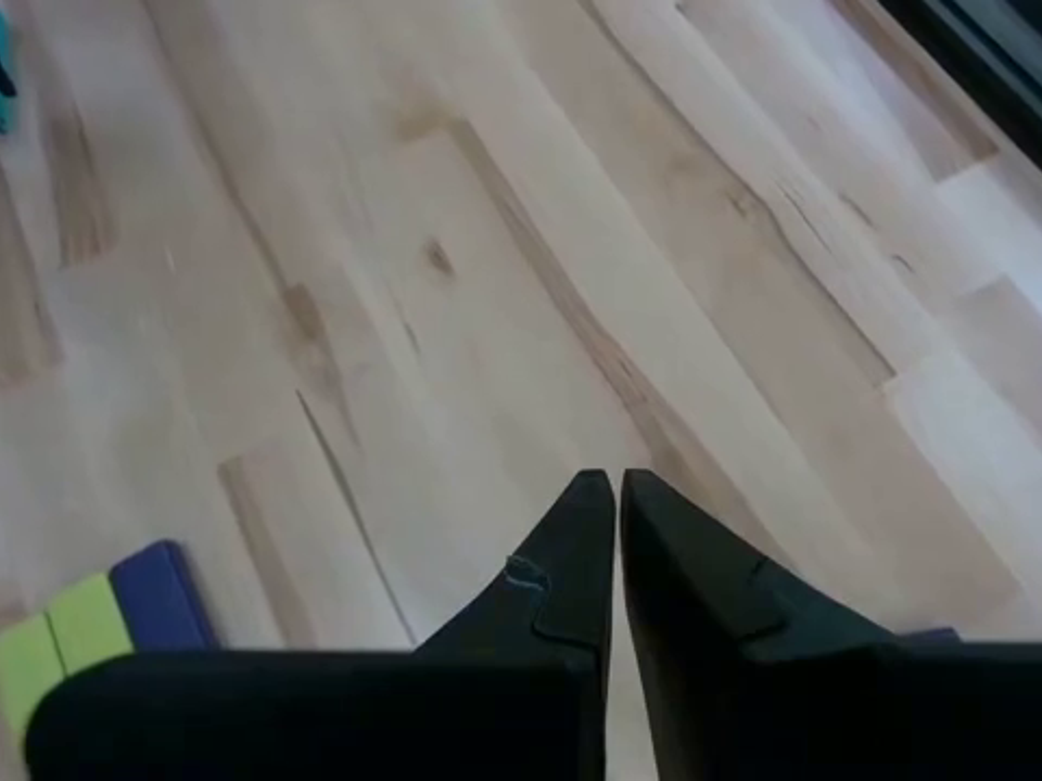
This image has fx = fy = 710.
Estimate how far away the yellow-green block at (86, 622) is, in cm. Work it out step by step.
Actual size ≈ 2.5 cm
Edge pixels: (54, 635), (119, 611)
Apparent size = √((119 − 54)² + (635 − 611)²) = 69 px
Depth = focal length × actual size / apparent size = 710 × 2.5 / 69 = 25.7 cm
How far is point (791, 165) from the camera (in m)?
0.345
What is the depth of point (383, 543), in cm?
28.8
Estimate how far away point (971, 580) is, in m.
0.277
